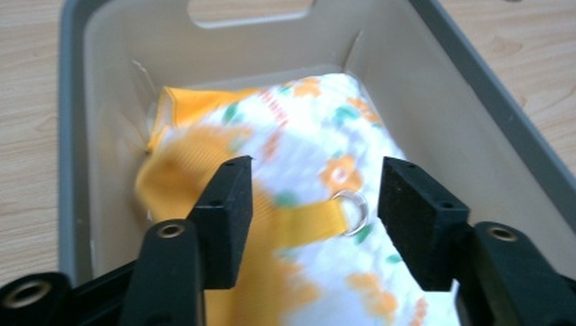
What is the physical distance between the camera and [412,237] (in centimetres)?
8.2

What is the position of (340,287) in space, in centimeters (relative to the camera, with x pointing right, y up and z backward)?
(2.5, -6.0, -14.2)

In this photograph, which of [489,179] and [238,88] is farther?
[238,88]

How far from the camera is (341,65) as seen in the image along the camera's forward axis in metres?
0.25

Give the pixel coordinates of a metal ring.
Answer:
(352,208)

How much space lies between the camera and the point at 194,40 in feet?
0.64

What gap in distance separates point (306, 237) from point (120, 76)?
144mm

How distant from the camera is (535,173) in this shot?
137 millimetres

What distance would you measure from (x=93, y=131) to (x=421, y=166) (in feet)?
0.64

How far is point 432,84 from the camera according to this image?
183 millimetres

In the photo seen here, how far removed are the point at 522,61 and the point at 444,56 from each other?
193 millimetres

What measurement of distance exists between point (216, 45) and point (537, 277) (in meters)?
0.20

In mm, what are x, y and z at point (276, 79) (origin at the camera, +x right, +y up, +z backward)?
(-10, 67, -236)

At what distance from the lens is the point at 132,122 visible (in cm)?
18.9

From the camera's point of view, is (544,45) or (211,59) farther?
(544,45)

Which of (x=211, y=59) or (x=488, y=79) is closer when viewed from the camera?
(x=488, y=79)

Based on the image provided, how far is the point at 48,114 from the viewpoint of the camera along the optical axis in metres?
0.20

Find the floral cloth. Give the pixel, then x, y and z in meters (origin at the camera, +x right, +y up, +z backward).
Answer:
(319, 156), at (0.018, 0.004, -0.171)

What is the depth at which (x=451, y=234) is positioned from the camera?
7.2 centimetres
